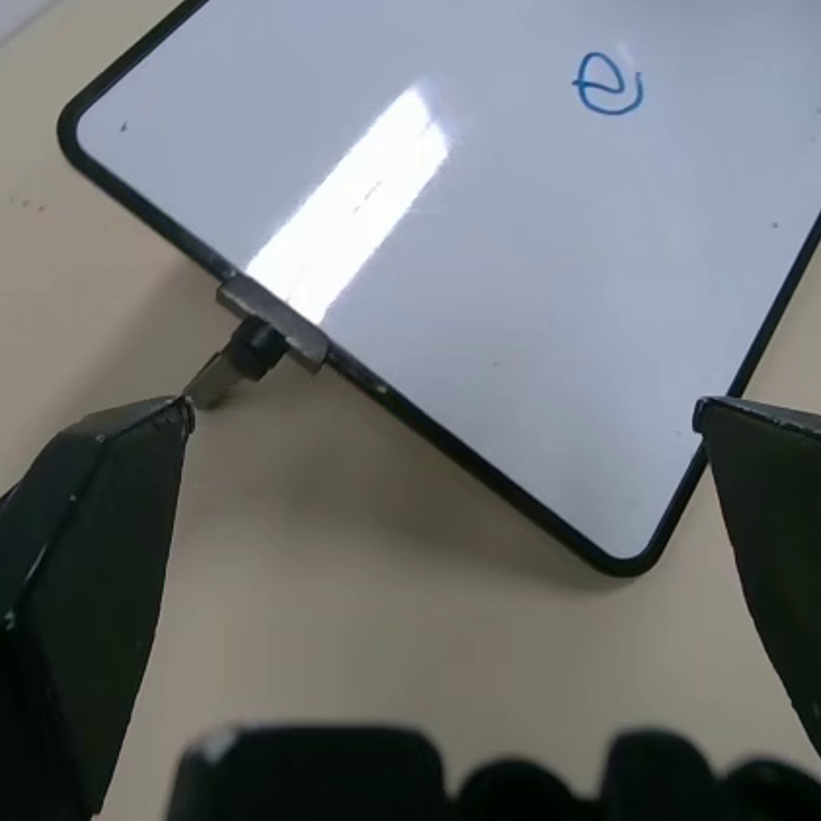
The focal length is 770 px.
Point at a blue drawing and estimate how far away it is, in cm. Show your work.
Position in the image: (607, 104)
Endpoints: (578, 72), (641, 104)
Size in the image = sqrt((641 - 578)**2 + (104 - 72)**2) = 71 px
Physical size ~ 2.2 cm
Distance = focal length * physical size / size in the image = 770 * 2.2 / 71 = 23.9 cm
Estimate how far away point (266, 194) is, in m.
0.19
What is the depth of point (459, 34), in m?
0.22
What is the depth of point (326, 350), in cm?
18.1
